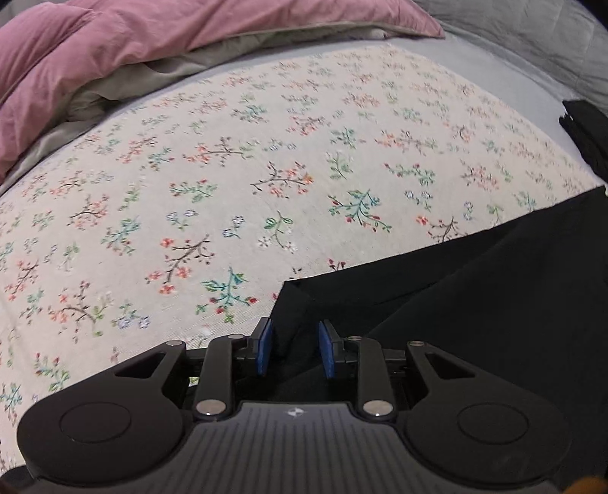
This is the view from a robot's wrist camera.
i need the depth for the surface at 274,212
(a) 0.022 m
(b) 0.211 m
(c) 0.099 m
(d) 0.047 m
b

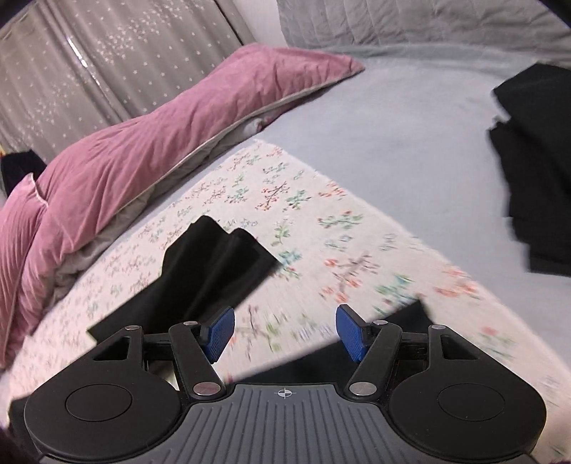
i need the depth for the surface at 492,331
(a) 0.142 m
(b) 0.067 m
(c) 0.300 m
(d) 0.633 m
a

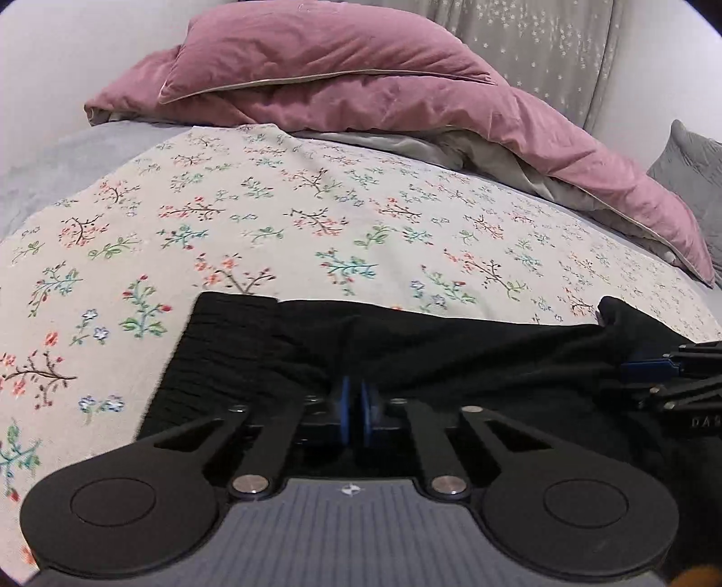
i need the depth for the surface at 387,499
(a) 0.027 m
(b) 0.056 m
b

